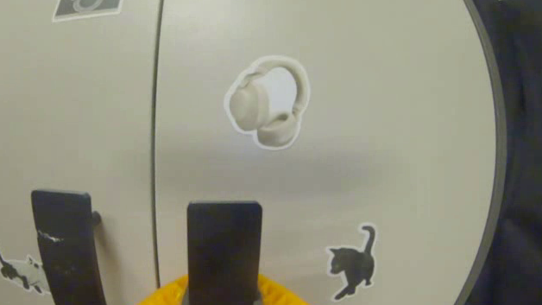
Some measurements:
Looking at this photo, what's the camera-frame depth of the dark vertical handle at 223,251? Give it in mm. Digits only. 97
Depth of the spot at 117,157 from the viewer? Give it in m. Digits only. 0.105
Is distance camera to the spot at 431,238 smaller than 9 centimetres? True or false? False
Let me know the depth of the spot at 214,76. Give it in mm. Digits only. 113
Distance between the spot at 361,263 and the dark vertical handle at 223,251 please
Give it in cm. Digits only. 8.0
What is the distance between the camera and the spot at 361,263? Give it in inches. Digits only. 5.2
